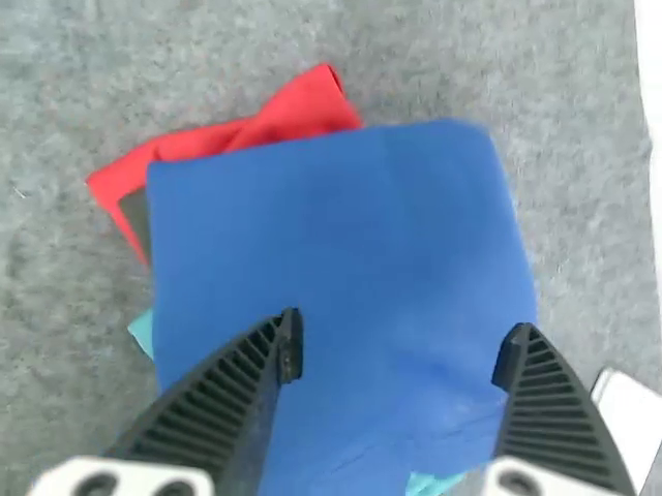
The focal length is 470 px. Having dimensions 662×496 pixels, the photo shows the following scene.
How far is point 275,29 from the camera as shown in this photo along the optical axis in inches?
10.36

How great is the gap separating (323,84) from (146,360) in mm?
172

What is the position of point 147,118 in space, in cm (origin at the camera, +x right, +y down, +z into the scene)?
(-10.0, -6.8, 24.3)

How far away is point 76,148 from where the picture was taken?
232 millimetres

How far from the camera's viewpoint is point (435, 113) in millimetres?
293

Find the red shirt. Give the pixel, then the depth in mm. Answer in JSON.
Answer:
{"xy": [259, 129], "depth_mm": 239}

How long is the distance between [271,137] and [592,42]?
0.249 metres

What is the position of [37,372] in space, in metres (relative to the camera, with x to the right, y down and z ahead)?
(-0.149, 0.061, 0.229)

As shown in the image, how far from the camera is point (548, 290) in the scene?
0.322 m

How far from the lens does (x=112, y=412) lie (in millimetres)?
240

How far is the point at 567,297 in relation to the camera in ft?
1.072

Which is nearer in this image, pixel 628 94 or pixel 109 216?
pixel 109 216

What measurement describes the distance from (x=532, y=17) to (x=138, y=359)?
12.81 inches

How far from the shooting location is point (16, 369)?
8.90 inches

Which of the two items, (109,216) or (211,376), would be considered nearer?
(211,376)

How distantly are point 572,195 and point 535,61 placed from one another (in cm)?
9.5

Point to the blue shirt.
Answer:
(341,270)

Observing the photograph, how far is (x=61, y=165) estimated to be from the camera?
23.1 cm

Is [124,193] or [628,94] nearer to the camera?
[124,193]
